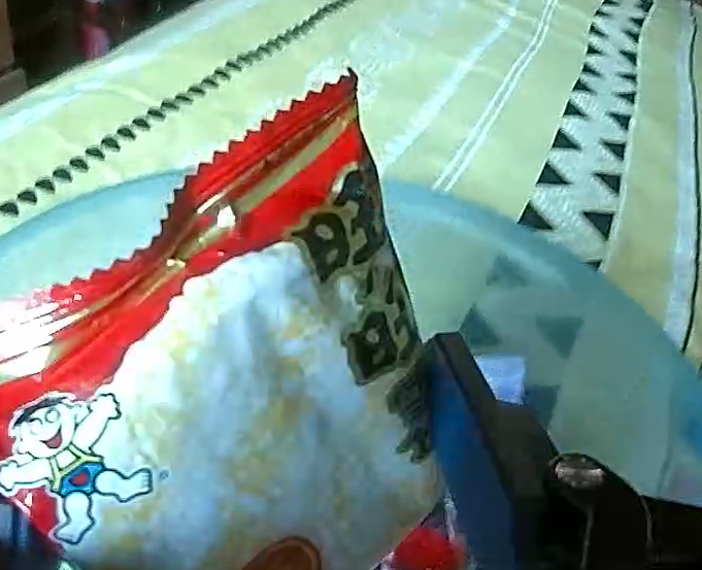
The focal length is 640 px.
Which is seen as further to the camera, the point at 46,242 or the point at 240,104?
the point at 240,104

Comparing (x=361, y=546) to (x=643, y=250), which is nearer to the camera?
(x=361, y=546)

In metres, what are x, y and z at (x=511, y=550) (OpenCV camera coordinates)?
(0.022, 0.035, 0.076)

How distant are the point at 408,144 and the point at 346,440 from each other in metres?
0.478

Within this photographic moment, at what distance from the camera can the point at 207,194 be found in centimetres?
9.8

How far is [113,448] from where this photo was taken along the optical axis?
84mm

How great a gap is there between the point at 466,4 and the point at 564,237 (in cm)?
45.7

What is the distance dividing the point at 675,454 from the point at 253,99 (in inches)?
17.91

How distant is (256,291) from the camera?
0.094 meters

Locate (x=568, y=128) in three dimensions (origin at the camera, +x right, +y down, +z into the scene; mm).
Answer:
(237, -160, 639)

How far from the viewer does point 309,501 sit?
10.3 centimetres

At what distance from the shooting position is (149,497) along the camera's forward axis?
8.8 cm

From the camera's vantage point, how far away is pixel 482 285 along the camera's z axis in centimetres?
32.3

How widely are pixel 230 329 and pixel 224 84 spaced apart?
0.520 m

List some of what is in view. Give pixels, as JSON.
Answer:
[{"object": "clear glass bowl", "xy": [608, 353]}]

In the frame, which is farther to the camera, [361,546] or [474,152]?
[474,152]

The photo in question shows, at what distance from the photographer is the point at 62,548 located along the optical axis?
0.271 feet

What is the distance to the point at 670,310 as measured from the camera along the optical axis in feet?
1.566
